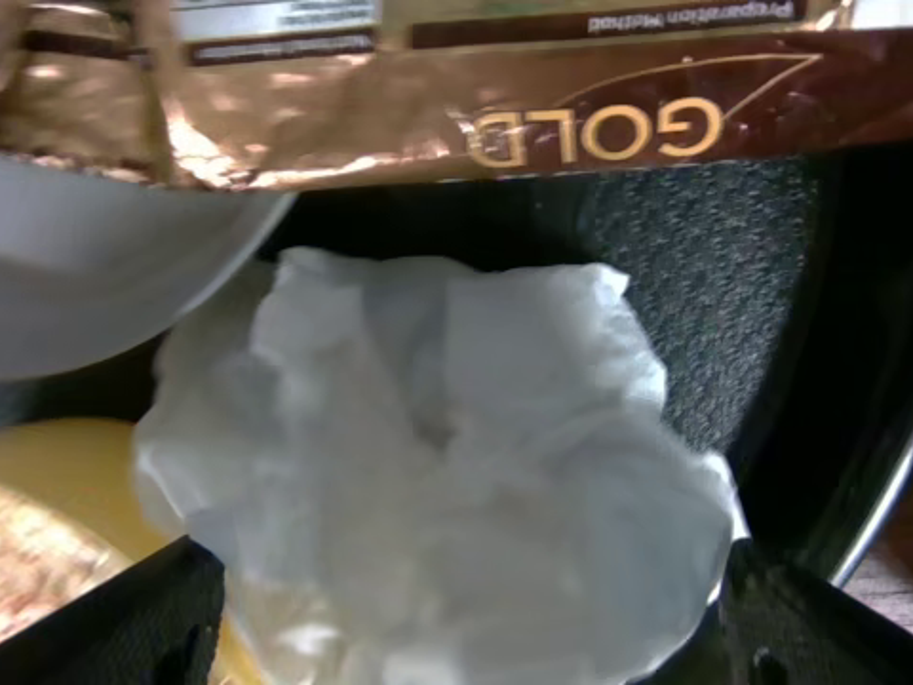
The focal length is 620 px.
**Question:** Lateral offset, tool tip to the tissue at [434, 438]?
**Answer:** left 0.005 metres

